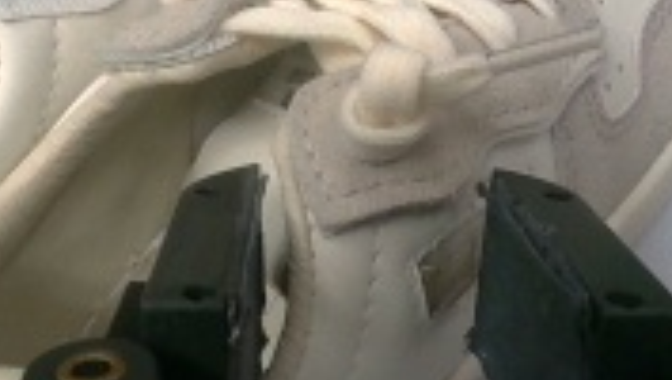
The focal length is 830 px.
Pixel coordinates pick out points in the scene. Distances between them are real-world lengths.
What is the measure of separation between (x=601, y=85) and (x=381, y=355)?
0.174 feet

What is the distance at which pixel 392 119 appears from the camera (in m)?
0.091

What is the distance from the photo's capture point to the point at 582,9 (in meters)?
0.117

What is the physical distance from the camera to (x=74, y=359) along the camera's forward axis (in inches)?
2.71

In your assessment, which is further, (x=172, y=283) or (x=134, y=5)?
(x=134, y=5)

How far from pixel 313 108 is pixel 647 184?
6.5 centimetres

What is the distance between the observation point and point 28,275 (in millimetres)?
109

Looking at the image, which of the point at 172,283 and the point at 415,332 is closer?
the point at 172,283

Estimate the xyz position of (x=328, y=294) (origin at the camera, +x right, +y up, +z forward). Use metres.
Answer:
(-0.001, -0.012, 0.091)

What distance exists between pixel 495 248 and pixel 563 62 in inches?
1.25

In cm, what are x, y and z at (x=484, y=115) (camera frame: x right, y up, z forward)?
(1.7, 0.9, 9.9)

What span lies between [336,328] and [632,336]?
0.110 ft

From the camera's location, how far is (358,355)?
0.310 ft

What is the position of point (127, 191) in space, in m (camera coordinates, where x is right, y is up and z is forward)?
(-0.029, 0.000, 0.114)

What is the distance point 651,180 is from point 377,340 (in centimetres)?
6.3

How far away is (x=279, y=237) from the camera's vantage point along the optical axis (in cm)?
9.6

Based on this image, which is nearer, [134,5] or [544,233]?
[544,233]

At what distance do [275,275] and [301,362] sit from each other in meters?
0.010

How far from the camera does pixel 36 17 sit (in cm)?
10.7

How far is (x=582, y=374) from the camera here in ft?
0.235

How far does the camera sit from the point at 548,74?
10.6 centimetres
